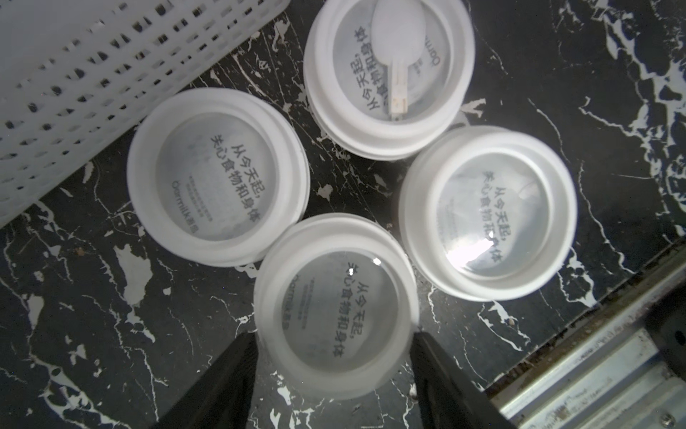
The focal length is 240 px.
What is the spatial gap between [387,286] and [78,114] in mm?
162

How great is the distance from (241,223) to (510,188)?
11.9 cm

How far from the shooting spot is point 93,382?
0.17 meters

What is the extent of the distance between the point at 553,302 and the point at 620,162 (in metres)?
0.11

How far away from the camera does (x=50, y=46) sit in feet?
0.26

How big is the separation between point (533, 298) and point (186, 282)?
25.2 centimetres

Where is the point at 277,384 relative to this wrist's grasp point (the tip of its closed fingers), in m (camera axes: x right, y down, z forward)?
(-0.043, 0.068, 0.079)

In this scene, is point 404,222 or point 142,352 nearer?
point 404,222

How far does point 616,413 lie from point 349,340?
24.6cm

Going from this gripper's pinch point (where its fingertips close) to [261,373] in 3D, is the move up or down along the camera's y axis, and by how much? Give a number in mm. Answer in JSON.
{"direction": "down", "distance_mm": 60}

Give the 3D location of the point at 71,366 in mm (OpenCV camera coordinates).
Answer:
(-188, 105, 170)

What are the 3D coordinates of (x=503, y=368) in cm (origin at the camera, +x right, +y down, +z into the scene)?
(12.6, 11.1, 18.0)

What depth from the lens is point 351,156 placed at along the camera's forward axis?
16.9 centimetres

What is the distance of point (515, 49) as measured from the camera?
169mm

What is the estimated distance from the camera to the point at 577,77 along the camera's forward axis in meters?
0.17

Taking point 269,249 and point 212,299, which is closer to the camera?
point 269,249

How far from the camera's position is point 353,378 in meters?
0.09

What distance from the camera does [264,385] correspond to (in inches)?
6.85

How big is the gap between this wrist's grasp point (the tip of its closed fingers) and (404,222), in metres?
0.06

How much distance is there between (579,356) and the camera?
0.18 metres

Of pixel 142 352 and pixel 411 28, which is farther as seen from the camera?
pixel 142 352

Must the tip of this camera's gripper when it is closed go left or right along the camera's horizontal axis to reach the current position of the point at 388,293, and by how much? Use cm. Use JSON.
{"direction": "right", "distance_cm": 2.0}

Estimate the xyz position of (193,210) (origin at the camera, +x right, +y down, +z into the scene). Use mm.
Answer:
(-64, 0, 108)

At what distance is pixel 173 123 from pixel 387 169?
126 millimetres

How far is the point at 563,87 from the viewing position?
0.17 metres
